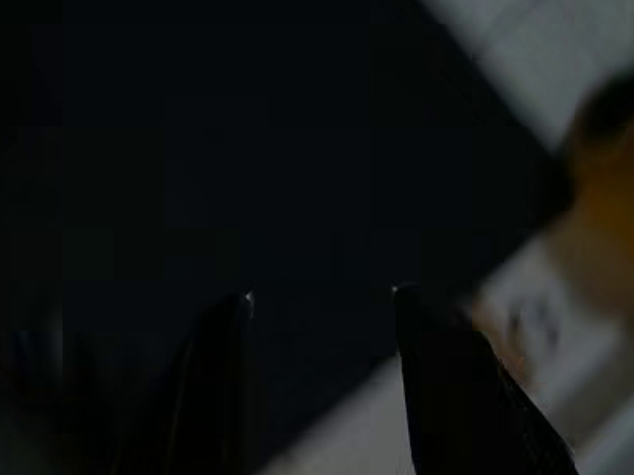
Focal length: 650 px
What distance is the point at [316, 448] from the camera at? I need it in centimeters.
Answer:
About 66.1 centimetres.
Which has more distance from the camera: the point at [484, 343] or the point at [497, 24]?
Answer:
The point at [497, 24].
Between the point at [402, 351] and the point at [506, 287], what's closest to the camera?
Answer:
The point at [402, 351].
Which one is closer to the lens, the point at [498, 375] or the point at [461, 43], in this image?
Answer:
The point at [498, 375].
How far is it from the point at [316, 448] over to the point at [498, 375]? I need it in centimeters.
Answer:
About 60.4 centimetres.
